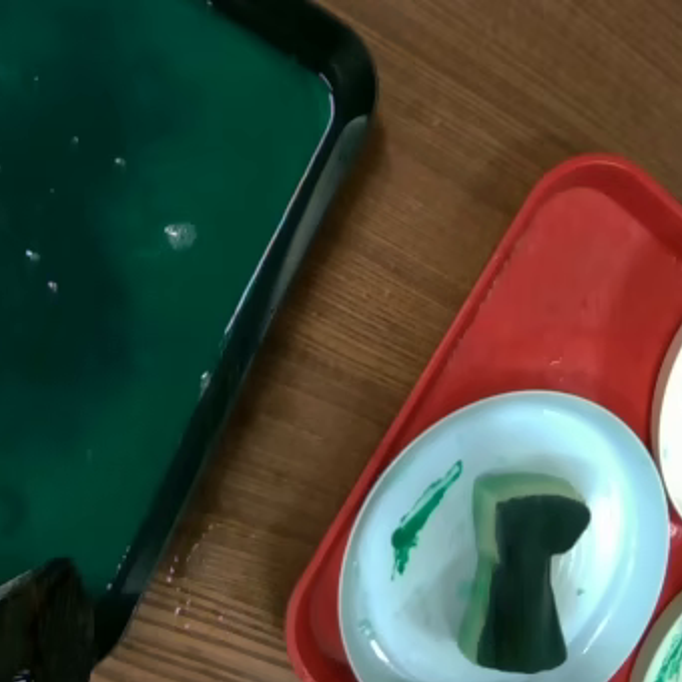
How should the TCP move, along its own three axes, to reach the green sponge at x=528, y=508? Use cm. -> right 5.3 cm, down 12.4 cm, forward 17.4 cm
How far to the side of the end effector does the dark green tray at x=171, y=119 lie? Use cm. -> left 9.9 cm
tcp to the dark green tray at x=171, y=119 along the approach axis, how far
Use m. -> 0.207 m
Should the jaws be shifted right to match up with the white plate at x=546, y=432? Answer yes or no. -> yes
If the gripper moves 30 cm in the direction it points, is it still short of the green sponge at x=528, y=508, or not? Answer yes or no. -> no
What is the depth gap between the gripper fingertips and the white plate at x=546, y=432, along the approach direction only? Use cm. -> 21.7 cm
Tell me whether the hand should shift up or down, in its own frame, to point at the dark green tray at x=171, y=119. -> up
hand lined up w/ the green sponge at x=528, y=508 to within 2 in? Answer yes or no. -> no
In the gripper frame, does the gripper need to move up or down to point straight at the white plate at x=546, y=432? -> down
